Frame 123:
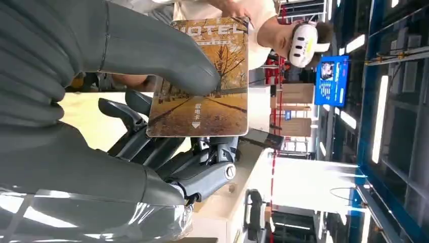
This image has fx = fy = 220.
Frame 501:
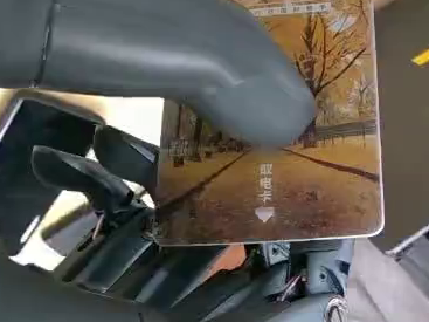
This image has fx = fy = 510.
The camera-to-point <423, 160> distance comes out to thirteen inches.
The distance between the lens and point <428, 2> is nineteen inches.
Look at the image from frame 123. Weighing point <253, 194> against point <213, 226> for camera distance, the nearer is point <213, 226>.
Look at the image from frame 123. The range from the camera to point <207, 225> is twenty-eight inches.
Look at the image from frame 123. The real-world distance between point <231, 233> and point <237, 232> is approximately three inches.
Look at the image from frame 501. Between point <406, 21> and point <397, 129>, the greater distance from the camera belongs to point <406, 21>.
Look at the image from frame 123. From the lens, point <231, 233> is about twenty-eight inches away.
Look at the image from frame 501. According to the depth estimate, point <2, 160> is seventeen inches from the camera.
